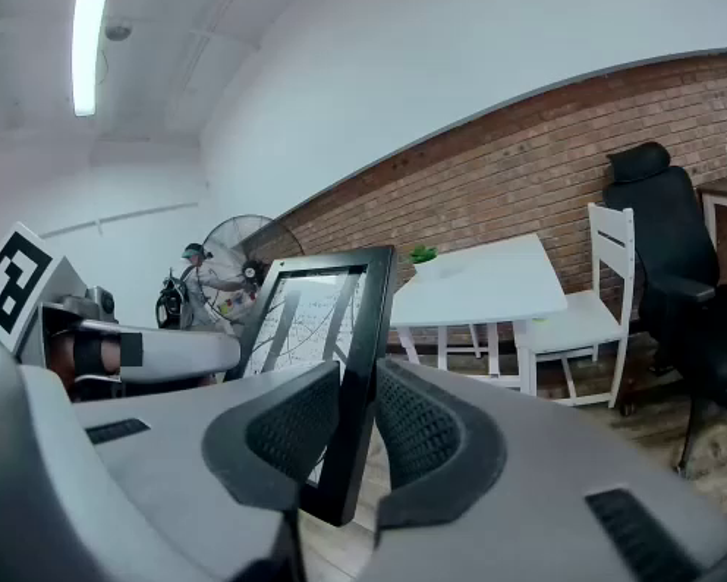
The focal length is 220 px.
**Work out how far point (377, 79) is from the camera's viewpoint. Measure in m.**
0.954 metres

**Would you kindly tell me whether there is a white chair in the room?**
Yes, there is.

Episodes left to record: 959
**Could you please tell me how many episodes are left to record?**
959 episodes

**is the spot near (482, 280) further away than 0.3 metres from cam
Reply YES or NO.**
YES

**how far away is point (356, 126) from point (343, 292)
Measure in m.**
1.438 metres

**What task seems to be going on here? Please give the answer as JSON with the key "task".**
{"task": "handling a black-framed object with a gripper"}

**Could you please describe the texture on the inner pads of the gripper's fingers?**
The dark pads have a raised, grid-like texture of small bumps.

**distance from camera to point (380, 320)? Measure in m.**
0.126 metres

